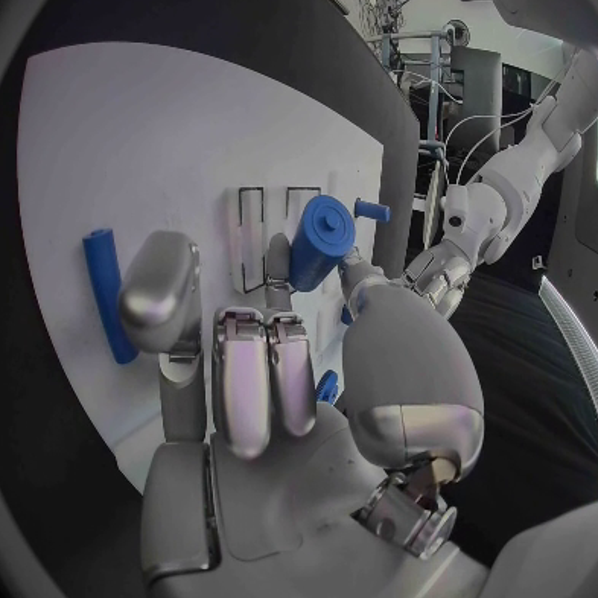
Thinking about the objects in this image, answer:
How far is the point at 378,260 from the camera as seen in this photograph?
0.379m

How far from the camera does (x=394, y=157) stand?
33.9 centimetres

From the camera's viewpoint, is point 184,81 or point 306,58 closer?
point 184,81

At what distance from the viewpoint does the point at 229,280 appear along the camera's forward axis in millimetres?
137

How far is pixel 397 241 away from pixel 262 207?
44.8cm

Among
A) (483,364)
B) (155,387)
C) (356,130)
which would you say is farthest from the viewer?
(483,364)

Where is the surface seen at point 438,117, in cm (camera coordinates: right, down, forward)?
(92.1, -96.7, 94.4)

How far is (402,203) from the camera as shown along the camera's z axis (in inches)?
17.45

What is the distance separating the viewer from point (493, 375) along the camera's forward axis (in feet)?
3.043

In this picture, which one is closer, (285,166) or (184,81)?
(184,81)

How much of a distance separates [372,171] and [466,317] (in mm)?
1748

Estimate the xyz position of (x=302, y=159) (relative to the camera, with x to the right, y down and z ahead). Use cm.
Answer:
(0.2, -9.5, 15.8)

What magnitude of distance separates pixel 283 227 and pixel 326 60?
15.1 centimetres

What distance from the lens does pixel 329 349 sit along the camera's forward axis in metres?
0.292

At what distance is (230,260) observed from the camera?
134 mm

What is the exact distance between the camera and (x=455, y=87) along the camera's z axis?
758 mm

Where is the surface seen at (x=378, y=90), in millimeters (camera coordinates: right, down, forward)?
(117, -256, 233)

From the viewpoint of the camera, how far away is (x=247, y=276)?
0.137 meters

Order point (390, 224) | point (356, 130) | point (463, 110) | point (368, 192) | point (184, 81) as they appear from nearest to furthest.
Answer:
point (184, 81), point (356, 130), point (368, 192), point (390, 224), point (463, 110)

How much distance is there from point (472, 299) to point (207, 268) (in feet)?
7.497

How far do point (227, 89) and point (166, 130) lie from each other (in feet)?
0.146

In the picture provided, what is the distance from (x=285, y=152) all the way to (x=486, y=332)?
6.216ft

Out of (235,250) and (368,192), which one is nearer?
(235,250)
